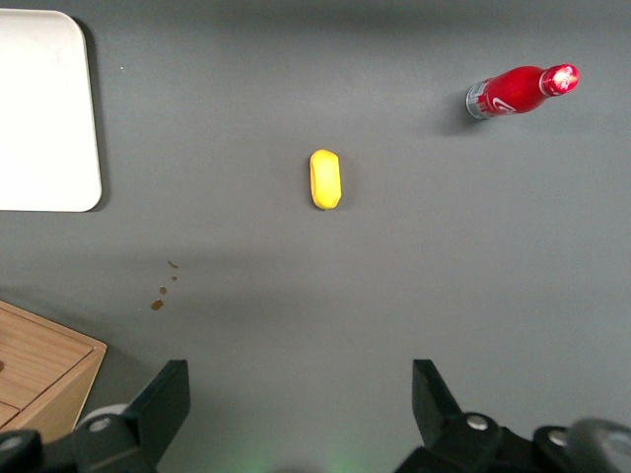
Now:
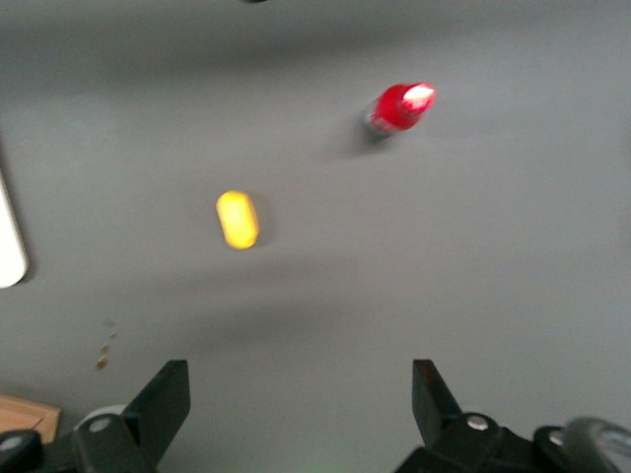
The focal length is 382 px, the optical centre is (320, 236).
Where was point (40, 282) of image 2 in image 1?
[113, 213]
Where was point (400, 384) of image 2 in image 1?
[447, 367]
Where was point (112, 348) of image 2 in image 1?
[171, 290]
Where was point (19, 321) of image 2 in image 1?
[82, 249]
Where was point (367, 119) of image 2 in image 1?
[471, 99]
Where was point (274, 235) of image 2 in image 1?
[355, 200]
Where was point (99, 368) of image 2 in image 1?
[153, 308]
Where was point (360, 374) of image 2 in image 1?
[410, 352]
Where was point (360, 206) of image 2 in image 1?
[444, 185]
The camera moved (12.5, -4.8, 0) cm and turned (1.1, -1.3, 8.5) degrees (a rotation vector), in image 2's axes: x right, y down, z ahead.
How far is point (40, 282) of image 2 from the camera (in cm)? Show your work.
Same point in image 1: (113, 213)
Lens distortion: small
Corrected for the turn = (113, 213) rotated by (-1.1, 1.3, -8.5) degrees = (124, 250)
Disparity in x = 124 - 40 = 84 px
Pixels from centre = 124 - 320 = -196 px
Depth = (focal length × move right - pixels from centre × move ahead) / disparity = (382 × 12.5 - (-196) × 0) / 84 = (4775 - 0) / 84 = 4775 / 84 = 56.8 cm
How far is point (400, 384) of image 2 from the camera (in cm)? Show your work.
Same point in image 1: (447, 367)
Lens distortion: small
Corrected for the turn = (447, 367) rotated by (-1.1, 1.3, -8.5) degrees = (476, 355)
Disparity in x = 476 - 400 = 76 px
Pixels from centre = 476 - 320 = 156 px
Depth = (focal length × move right - pixels from centre × move ahead) / disparity = (382 × 12.5 - 156 × 0) / 76 = (4775 - 0) / 76 = 4775 / 76 = 62.8 cm
